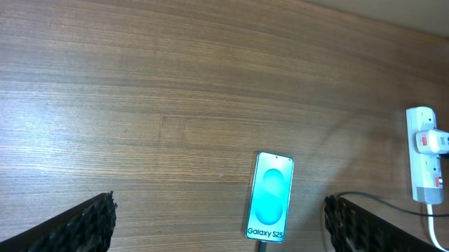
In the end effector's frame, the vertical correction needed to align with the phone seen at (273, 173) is 17.9 cm down.
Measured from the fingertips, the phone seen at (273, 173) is 32.0 cm away.
